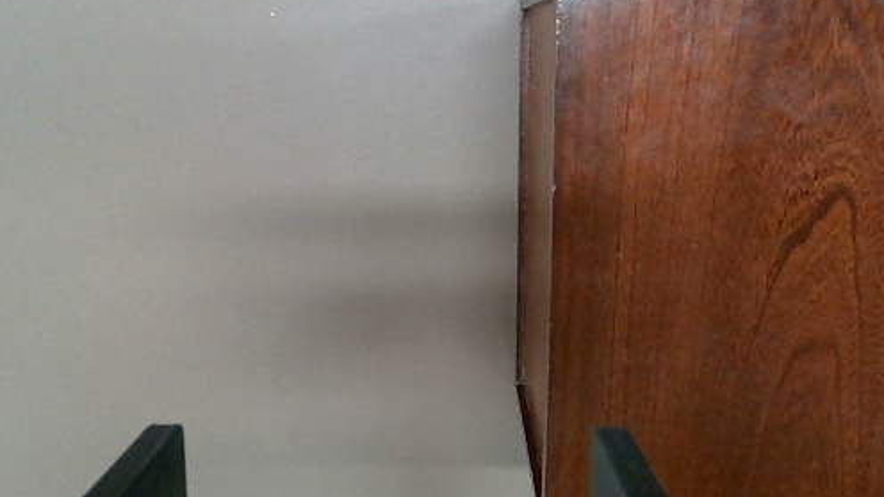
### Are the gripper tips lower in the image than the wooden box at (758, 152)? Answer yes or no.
Yes.

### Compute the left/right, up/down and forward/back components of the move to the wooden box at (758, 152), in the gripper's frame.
Right 7.2 inches, up 2.4 inches, forward 8.3 inches.

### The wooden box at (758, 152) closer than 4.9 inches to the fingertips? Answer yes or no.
No.

